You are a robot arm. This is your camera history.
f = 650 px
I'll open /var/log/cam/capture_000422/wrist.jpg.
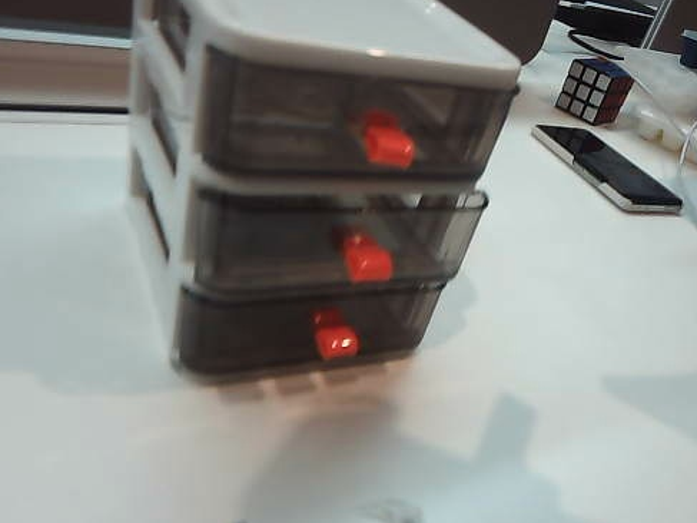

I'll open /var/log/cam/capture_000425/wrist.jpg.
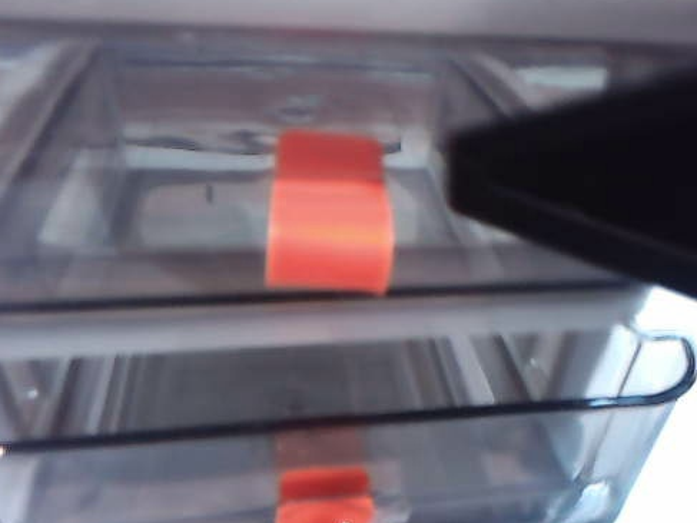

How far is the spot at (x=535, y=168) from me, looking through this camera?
I'd estimate 82 mm.

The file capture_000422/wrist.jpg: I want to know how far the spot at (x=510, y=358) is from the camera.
Looks like 370 mm.

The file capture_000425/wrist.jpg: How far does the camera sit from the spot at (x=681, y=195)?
That's 76 mm.

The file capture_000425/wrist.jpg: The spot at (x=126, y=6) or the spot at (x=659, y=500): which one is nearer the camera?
Pretty sure it's the spot at (x=126, y=6).

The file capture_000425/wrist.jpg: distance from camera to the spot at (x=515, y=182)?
Its depth is about 82 mm.

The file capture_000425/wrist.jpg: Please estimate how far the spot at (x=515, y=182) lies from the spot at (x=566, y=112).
~10 mm

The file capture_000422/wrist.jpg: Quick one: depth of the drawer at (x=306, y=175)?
Somewhere near 256 mm.

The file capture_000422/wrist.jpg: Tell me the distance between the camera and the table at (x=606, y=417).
The depth is 344 mm.

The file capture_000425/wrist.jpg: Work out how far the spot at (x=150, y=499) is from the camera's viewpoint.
Approximately 131 mm.

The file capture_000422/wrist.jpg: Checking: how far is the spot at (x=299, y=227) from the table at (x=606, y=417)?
Just about 203 mm.

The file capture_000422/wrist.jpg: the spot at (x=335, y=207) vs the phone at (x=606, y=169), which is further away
It would be the phone at (x=606, y=169).

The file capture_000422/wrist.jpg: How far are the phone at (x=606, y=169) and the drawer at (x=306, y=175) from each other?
~472 mm

